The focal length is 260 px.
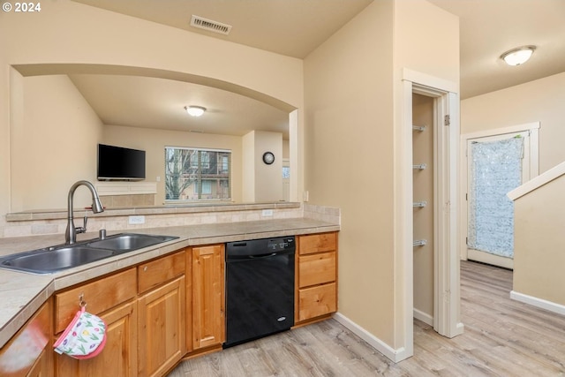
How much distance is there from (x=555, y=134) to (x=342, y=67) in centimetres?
311

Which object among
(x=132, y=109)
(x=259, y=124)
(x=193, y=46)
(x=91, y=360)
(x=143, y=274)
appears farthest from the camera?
(x=259, y=124)

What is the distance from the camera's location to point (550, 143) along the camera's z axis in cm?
336

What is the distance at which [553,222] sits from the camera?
2.64m

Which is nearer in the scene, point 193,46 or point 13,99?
point 13,99

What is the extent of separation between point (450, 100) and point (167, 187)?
21.5 feet

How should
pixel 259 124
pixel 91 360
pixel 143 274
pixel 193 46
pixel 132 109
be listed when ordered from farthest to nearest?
pixel 259 124 → pixel 132 109 → pixel 193 46 → pixel 143 274 → pixel 91 360

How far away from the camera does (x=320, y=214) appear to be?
266 centimetres

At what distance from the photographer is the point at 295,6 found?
2.04 metres

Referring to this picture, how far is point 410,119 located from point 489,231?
3.19 meters

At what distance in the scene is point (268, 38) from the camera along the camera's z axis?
247cm

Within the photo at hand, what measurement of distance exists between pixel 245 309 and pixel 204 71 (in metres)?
2.08

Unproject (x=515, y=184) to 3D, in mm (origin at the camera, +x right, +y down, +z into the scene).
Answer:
(3254, -62, 3680)

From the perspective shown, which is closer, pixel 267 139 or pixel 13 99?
pixel 13 99

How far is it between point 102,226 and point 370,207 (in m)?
2.12

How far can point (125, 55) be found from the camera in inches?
83.7

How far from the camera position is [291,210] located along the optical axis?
2896 millimetres

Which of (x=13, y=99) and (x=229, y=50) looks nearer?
(x=13, y=99)

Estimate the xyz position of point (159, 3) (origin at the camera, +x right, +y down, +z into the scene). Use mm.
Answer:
(-934, -1400, 1995)

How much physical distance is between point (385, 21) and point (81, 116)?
4572 mm

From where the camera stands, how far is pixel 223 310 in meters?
1.95

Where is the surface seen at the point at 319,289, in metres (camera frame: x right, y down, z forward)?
(0.33, 0.90, 2.35)

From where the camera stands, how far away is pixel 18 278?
105 cm
